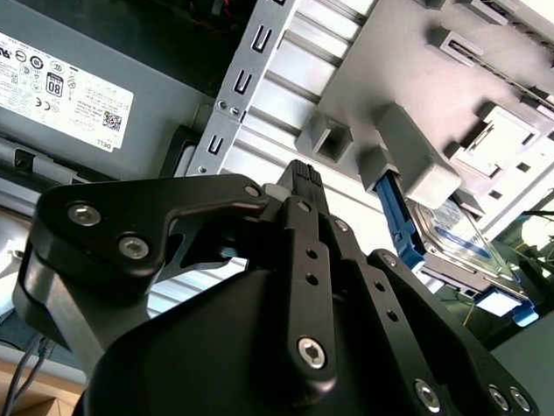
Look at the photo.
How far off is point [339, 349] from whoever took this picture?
Relative to the camera, point [339, 349] sits at a depth of 78 millimeters.
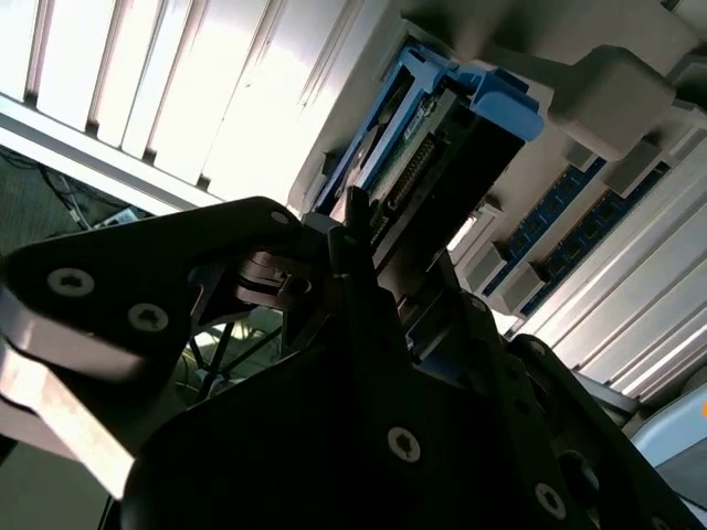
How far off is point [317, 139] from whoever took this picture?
Relative to the camera, point [317, 139] sits at a depth of 294 millimeters.
